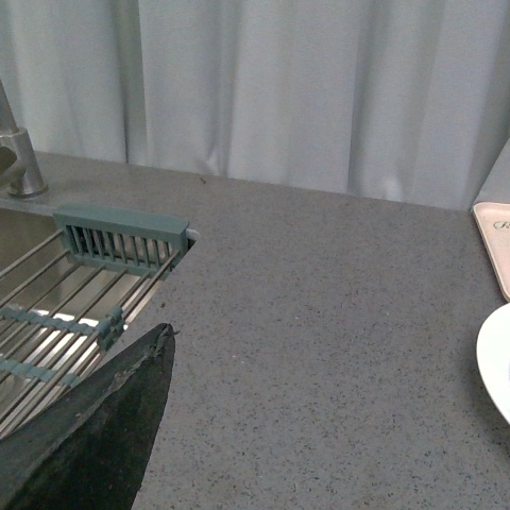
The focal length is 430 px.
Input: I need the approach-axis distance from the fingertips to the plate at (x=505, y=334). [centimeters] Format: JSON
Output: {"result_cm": 23.3}
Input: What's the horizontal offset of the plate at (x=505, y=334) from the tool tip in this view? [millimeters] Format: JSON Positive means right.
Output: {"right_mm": 177}
